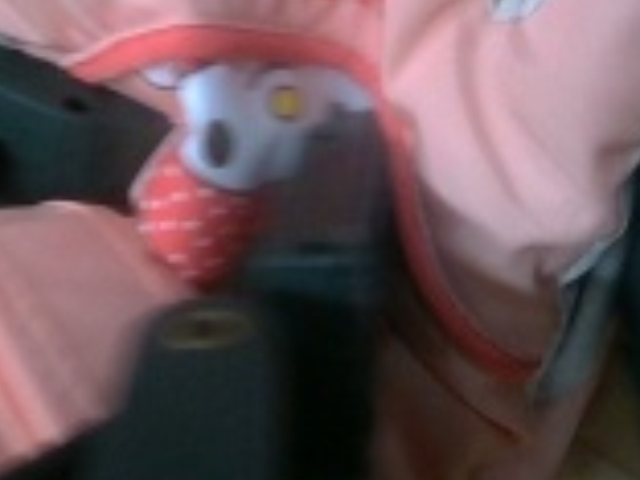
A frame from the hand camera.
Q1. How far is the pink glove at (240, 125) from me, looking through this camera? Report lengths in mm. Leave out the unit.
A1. 91

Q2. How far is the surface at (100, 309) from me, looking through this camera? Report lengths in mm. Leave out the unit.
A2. 86

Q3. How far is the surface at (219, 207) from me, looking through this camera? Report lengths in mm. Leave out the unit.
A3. 92

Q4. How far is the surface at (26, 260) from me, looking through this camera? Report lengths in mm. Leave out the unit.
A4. 87

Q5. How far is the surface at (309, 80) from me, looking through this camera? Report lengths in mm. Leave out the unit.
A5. 92

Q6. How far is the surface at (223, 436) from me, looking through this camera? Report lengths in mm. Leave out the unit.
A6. 59

